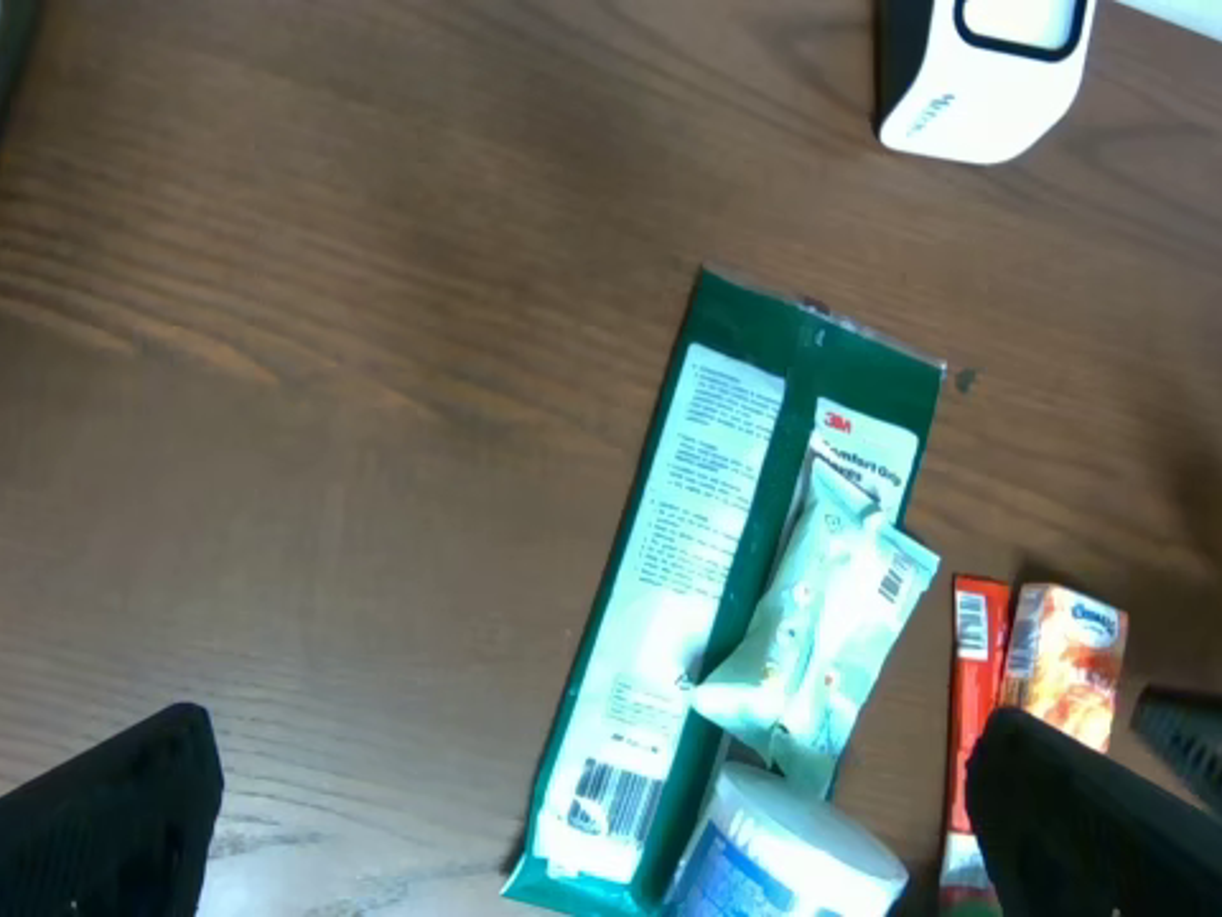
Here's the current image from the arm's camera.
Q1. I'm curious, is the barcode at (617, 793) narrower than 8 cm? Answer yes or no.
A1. Yes

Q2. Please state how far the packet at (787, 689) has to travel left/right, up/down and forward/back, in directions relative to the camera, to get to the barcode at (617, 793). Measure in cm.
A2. left: 7.2, down: 4.8, forward: 0.7

